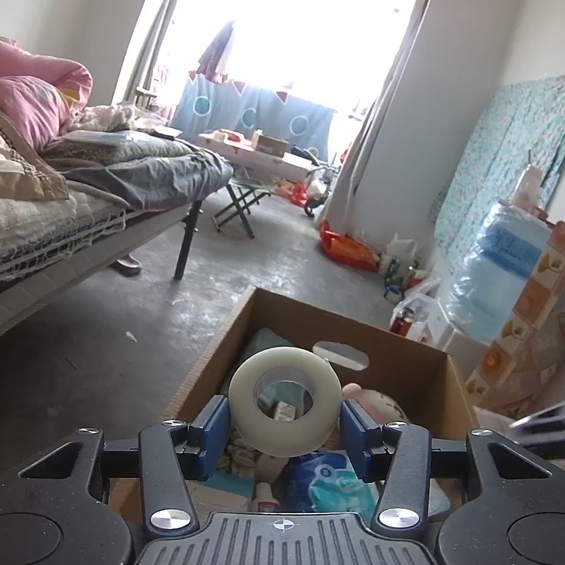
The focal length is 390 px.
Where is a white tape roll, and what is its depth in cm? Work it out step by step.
Pixel: (279, 364)
Edge pixels: (229, 401), (341, 401)
Span in pixels = 341 - 229 = 112 px
Actual span ~ 4.0 cm
Distance = focal length * actual span / span in pixels = 390 * 4.0 / 112 = 13.9 cm
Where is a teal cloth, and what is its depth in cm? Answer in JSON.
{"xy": [534, 119], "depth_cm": 128.8}
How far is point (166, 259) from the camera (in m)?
1.654
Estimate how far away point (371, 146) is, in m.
2.351
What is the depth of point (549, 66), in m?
1.217
